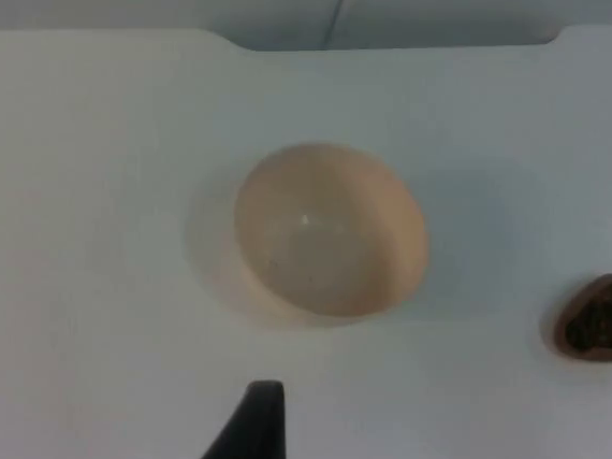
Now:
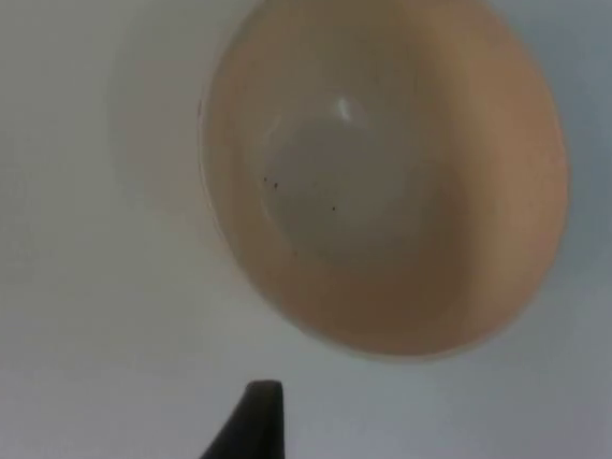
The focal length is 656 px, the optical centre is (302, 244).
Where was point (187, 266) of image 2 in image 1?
[232, 311]
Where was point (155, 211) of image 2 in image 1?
[213, 283]
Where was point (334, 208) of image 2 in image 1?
[314, 278]
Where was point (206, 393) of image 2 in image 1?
[248, 379]
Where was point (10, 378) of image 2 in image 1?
[141, 370]
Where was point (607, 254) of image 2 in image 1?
[492, 299]
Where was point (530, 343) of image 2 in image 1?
[448, 351]
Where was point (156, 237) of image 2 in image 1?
[214, 296]
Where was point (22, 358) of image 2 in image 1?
[147, 359]
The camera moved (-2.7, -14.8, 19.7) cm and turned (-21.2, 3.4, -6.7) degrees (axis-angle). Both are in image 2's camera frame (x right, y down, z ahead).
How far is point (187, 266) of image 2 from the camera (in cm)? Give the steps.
In image 1: (232, 311)
Lens distortion: small
With the camera's turn undone = (232, 311) rotated by (21.2, -3.4, 6.7) degrees = (196, 52)
Shift in y = 52 - 266 = -214 px
Pixels from centre = 52 - 244 = -192 px
Depth = (focal length * move down - pixels from centre * move ahead) / shift = (656 * (-14.8) - (-192) * 19.7) / (-214) = (-9708.8 - (-3782.4)) / (-214) = -5926.4 / (-214) = 27.7 cm
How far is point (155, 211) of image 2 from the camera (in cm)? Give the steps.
In image 1: (213, 283)
Lens distortion: small
With the camera's turn undone = (213, 283) rotated by (21.2, -3.4, 6.7) degrees = (178, 19)
Shift in y = 19 - 211 = -192 px
Pixels from centre = 19 - 244 = -225 px
Depth = (focal length * move down - pixels from centre * move ahead) / shift = (656 * (-14.8) - (-225) * 19.7) / (-192) = (-9708.8 - (-4432.5)) / (-192) = -5276.3 / (-192) = 27.5 cm
